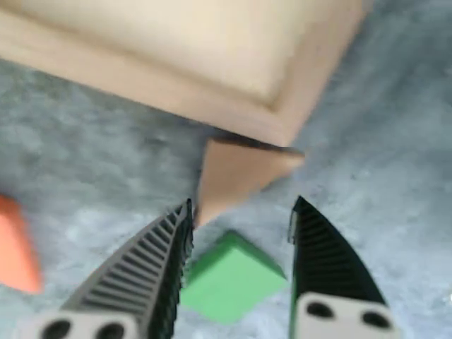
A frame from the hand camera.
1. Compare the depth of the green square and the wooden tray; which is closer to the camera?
wooden tray
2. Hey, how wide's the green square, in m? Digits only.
0.039
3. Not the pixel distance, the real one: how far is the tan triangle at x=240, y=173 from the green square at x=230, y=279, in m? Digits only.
0.049
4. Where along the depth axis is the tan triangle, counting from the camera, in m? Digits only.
0.118
